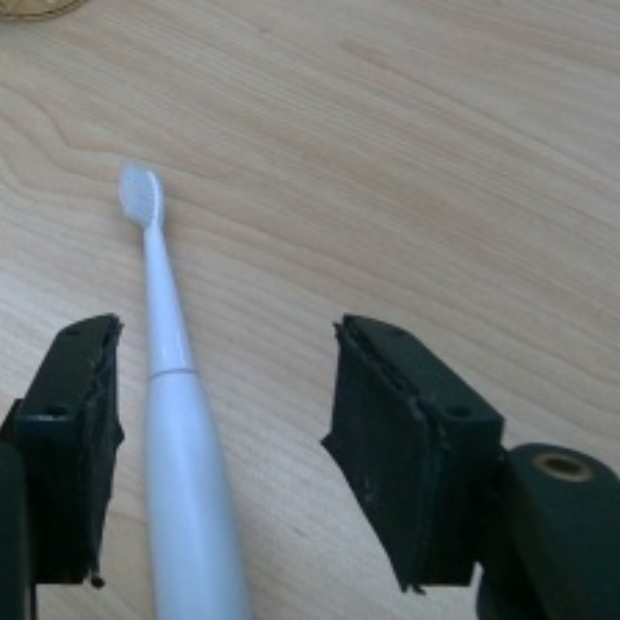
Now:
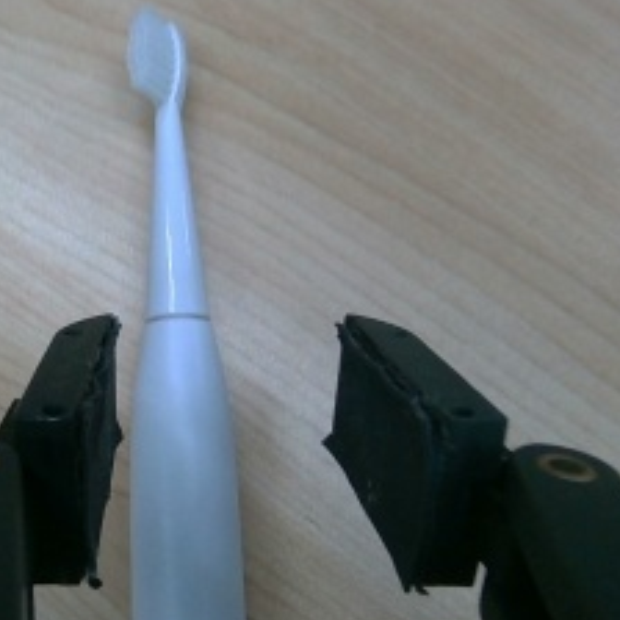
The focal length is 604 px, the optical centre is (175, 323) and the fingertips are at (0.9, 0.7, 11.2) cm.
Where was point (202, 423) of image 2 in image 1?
[196, 446]
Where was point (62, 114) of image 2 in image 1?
[75, 242]
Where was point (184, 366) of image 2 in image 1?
[180, 409]
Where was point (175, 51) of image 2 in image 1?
[154, 188]
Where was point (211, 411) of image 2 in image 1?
[204, 439]
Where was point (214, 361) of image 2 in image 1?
[204, 403]
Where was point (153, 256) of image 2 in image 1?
[150, 331]
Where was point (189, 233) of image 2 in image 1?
[175, 312]
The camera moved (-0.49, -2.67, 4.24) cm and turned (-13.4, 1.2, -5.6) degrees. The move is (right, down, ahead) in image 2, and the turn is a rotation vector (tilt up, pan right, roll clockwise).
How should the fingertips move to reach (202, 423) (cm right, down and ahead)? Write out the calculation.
In image 1: (196, 446)
Lens distortion: small
Without the rotation = (196, 446) rotated by (13.4, -1.2, 5.6) degrees = (178, 304)
Disparity in y = 304 - 423 = -119 px
Pixels from centre = 304 - 323 = -19 px
Depth = (focal length * move down - pixels from centre * move ahead) / disparity = (604 * (-2.67) - (-19) * 4.24) / (-119) = (-1612.68 - (-80.56)) / (-119) = -1532.12 / (-119) = 12.9 cm
Right of the camera = (x - centre x) * depth / focal length = (202 - 175) * 12.9 / 604 = 0.6 cm
Down from the camera = (y - centre y) * depth / focal length = (423 - 323) * 12.9 / 604 = 2.1 cm
Offset = (right, down, depth) - fingertips = (0.6, 2.1, 12.9) - (0.9, 0.7, 11.2) = (-0.3, 1.4, 1.7) cm
Would the fingertips close on that exact spot? no
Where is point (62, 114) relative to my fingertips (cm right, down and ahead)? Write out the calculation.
In image 1: (75, 242)
Lens distortion: small
Without the rotation = (75, 242) rotated by (13.4, -1.2, 5.6) degrees = (71, 79)
Disparity in y = 79 - 114 = -35 px
Pixels from centre = 79 - 323 = -244 px
Depth = (focal length * move down - pixels from centre * move ahead) / disparity = (604 * (-2.67) - (-244) * 4.24) / (-35) = (-1612.68 - (-1034.56)) / (-35) = -578.12 / (-35) = 16.5 cm
Right of the camera = (x - centre x) * depth / focal length = (62 - 175) * 16.5 / 604 = -3.1 cm
Down from the camera = (y - centre y) * depth / focal length = (114 - 323) * 16.5 / 604 = -5.7 cm
Offset = (right, down, depth) - fingertips = (-3.1, -5.7, 16.5) - (0.9, 0.7, 11.2) = (-4.0, -6.4, 5.3) cm
Would the fingertips close on that exact spot? no
